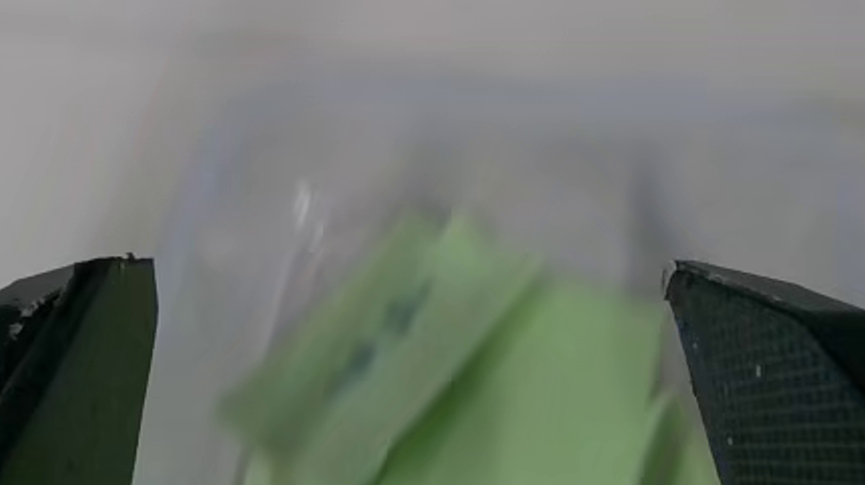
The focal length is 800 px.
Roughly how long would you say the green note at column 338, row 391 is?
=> 8.2 cm
